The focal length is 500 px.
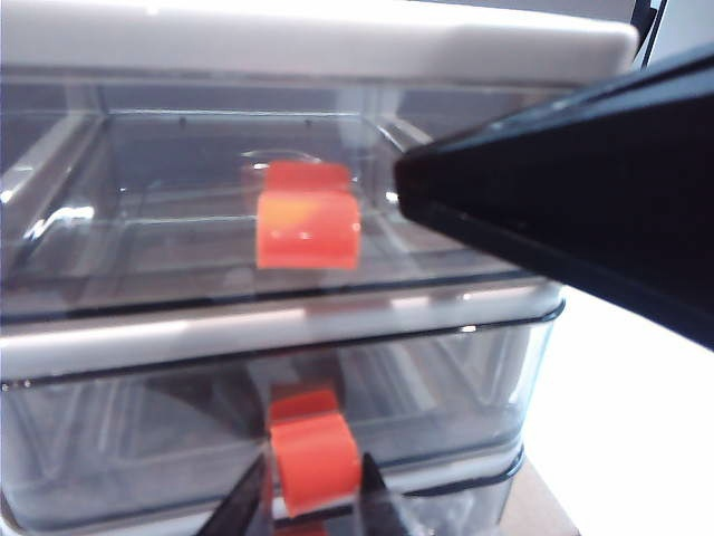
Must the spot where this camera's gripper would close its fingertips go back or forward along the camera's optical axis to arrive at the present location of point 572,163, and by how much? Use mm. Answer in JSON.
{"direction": "back", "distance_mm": 22}

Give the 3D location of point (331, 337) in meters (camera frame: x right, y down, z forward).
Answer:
(-0.007, 0.014, 0.104)

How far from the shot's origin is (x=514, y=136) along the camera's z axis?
7.5 centimetres

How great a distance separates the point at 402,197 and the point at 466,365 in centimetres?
4.6

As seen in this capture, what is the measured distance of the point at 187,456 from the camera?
0.358ft

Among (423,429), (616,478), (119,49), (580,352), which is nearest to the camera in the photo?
(119,49)

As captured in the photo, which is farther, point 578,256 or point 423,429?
point 423,429

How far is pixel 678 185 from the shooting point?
68 mm

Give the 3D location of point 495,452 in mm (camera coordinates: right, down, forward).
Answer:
(34, 48, 132)

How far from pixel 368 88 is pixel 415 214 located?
23mm

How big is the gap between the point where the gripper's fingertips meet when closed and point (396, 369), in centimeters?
2.8

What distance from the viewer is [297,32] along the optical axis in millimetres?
79

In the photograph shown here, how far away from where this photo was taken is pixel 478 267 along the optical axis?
0.110 m

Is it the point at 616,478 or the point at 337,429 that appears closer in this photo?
the point at 337,429

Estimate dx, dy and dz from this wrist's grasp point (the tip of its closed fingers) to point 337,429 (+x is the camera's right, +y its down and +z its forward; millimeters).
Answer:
(3, -6, 7)

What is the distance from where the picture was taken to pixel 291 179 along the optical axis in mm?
93

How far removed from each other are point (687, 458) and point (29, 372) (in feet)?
1.241

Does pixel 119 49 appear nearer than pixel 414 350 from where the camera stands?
Yes

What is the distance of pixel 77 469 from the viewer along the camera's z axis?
10.4cm

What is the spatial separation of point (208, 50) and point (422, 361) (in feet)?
0.240

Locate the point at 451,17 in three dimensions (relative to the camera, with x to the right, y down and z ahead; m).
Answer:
(0.014, -0.041, 0.083)

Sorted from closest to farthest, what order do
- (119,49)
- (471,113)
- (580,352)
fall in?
(119,49) < (471,113) < (580,352)

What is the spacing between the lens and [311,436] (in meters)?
0.100

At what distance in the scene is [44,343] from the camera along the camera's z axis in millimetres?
91

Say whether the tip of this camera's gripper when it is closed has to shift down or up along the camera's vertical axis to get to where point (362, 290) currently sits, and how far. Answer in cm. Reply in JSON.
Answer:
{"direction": "up", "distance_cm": 3.4}

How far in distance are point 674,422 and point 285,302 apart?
0.368m

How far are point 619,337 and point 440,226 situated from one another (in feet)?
1.421
